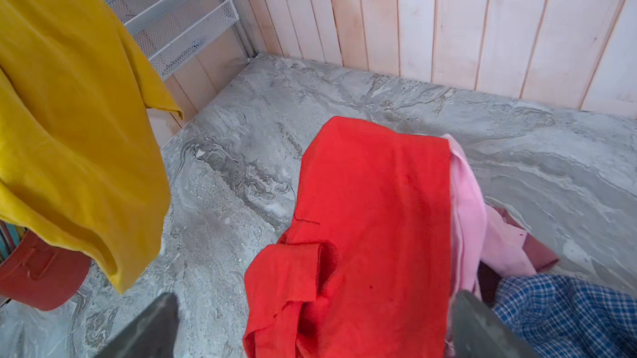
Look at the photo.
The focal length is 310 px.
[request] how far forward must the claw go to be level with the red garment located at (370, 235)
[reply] Roughly 5.4 inches.
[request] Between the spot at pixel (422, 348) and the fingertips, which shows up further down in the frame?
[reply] The spot at pixel (422, 348).
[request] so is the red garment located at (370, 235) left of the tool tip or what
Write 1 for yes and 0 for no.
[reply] 0
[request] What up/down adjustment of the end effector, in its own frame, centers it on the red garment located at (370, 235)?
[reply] 4.2 inches down.
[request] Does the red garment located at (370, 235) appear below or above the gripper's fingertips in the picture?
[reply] Above.
